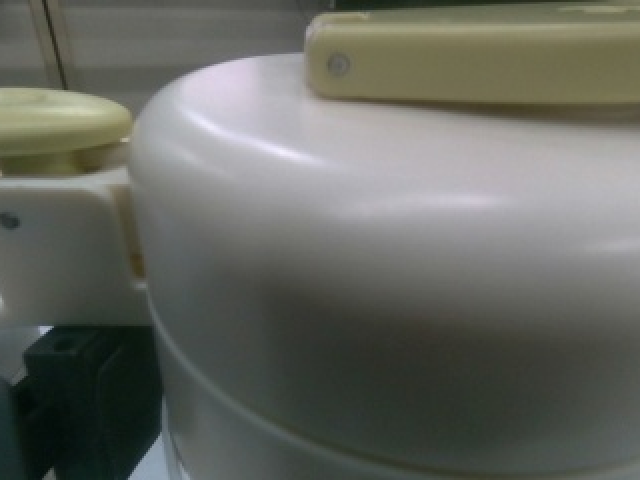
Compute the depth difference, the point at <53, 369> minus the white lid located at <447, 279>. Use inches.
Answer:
approx. 0.9 inches
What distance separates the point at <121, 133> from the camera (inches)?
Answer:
approx. 2.6 inches
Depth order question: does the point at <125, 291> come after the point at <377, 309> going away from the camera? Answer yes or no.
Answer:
yes
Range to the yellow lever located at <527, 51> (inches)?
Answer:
approx. 2.0 inches
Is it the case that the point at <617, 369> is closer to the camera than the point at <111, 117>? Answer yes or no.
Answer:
yes
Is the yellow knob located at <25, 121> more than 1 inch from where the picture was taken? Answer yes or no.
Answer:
yes
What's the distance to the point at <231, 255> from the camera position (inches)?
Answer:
approx. 1.9 inches
